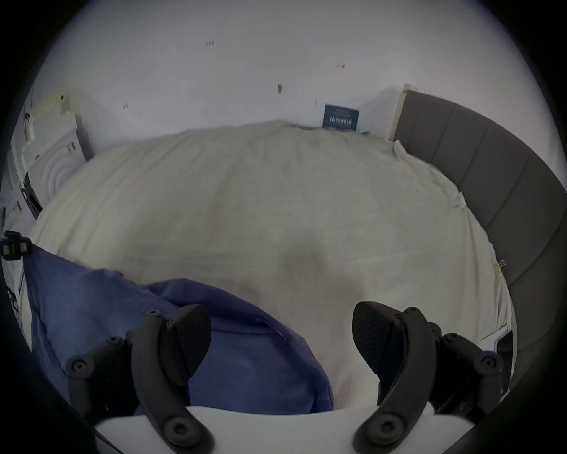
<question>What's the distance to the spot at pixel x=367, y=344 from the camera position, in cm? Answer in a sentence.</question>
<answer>It's 7.4 cm away.</answer>
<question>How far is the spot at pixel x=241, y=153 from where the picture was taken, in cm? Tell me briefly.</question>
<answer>40.3 cm, roughly.</answer>
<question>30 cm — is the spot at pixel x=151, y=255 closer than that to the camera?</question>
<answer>yes</answer>
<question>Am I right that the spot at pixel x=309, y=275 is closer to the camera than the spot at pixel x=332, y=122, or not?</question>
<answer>yes</answer>
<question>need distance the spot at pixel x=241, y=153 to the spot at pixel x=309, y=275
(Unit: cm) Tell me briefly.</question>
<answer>Estimated: 35.9 cm.</answer>
